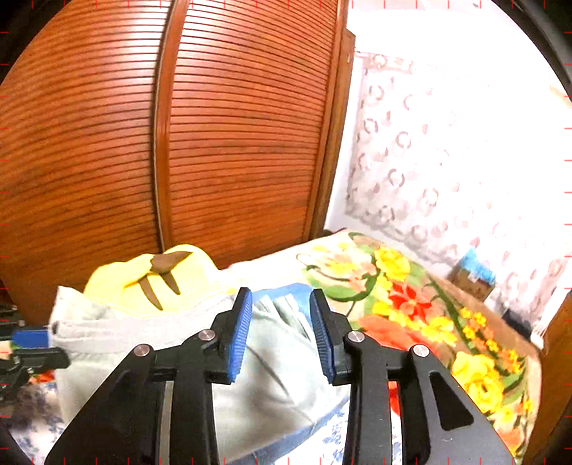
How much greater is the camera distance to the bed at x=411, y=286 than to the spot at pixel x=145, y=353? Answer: 77.7 cm
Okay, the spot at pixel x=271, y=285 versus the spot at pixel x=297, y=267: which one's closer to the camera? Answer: The spot at pixel x=271, y=285
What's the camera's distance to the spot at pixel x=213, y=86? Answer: 51.6 cm
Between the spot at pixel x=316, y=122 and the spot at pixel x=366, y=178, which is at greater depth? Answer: The spot at pixel x=366, y=178
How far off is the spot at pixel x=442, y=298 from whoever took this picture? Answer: 77.4 cm
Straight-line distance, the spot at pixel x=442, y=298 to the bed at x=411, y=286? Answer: 17.4 cm
